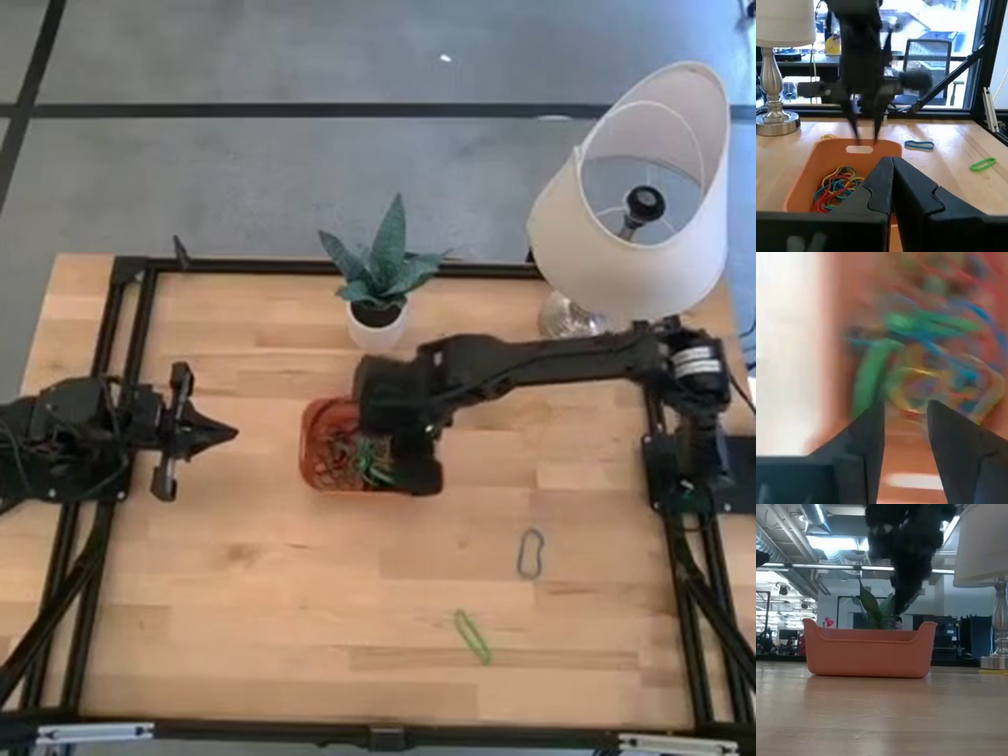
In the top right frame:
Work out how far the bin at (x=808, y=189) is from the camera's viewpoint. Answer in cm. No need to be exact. Roughly 31 centimetres
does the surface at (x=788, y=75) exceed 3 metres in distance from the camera No
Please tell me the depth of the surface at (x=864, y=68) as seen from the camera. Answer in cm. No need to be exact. Roughly 27 centimetres
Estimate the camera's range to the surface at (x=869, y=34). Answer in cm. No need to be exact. Roughly 30 centimetres
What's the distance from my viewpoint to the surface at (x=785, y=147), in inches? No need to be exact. Roughly 21 inches
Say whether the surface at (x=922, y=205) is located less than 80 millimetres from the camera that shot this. Yes
